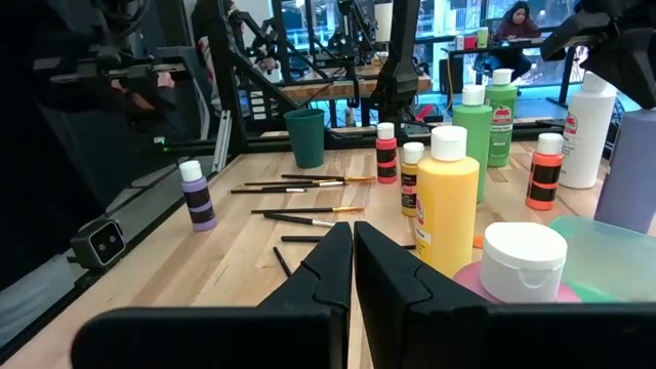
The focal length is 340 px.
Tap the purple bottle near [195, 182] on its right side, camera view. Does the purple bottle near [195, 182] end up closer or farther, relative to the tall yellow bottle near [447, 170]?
farther
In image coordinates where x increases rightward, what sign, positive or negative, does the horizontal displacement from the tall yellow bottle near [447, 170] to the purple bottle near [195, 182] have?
negative
